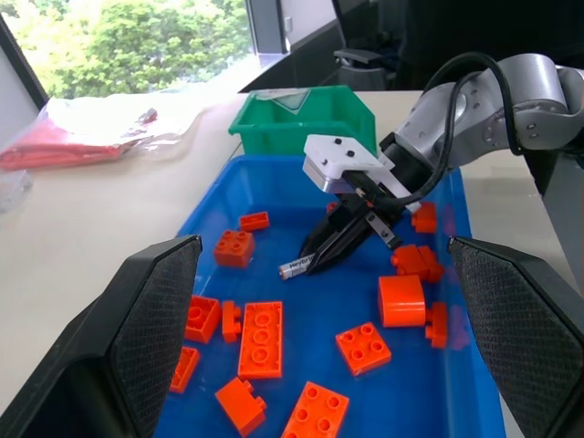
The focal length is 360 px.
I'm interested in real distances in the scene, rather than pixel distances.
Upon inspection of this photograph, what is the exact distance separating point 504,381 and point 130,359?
0.075 meters

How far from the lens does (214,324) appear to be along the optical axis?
0.288 m

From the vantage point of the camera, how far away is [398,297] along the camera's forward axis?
264 mm

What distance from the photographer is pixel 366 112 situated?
47.9cm

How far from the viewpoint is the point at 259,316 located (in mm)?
280

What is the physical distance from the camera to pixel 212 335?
284mm

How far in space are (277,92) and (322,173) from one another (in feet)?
0.995

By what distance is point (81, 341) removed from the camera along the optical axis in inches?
2.26

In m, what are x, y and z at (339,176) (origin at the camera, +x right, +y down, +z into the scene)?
(0.033, -0.031, 0.256)

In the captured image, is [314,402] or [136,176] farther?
[136,176]

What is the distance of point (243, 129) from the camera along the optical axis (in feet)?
1.376

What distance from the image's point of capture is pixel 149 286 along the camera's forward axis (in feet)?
0.226

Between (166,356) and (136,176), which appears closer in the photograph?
(166,356)

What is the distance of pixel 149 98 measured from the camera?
0.693 meters

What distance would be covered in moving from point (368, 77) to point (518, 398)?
39.19 inches

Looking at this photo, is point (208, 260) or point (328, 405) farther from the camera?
point (208, 260)

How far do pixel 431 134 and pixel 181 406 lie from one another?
0.873ft

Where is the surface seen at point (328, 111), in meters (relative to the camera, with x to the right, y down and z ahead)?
(0.048, -0.154, 0.507)

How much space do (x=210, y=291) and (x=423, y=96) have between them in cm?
24.5

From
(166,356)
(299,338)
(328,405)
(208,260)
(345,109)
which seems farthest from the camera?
(345,109)

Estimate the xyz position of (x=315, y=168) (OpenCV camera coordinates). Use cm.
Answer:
(1.6, -3.8, 26.4)

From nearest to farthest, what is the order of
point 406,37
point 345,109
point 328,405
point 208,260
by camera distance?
point 328,405 → point 208,260 → point 345,109 → point 406,37

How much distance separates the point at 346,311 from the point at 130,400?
240mm
